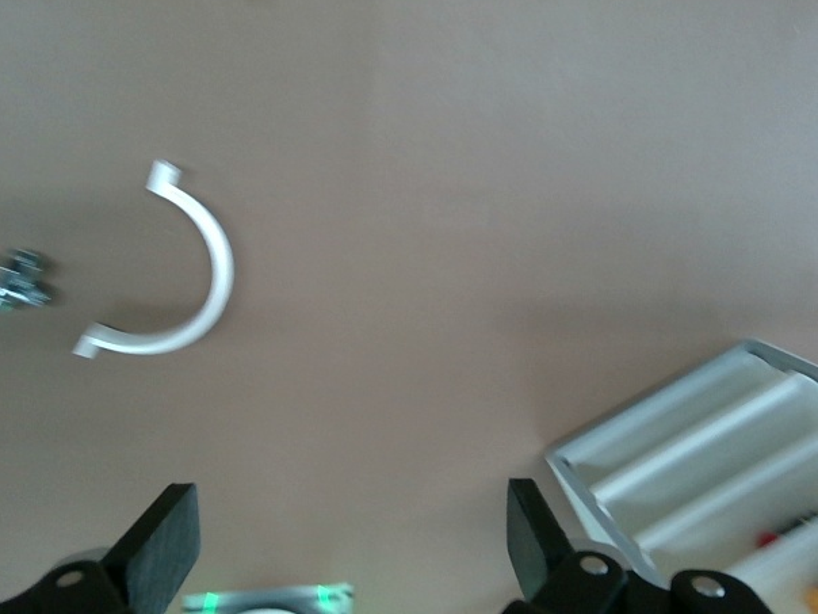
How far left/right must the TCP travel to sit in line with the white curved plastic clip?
left: 188 mm
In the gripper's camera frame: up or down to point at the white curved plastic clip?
up
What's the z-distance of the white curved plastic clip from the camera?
459 mm
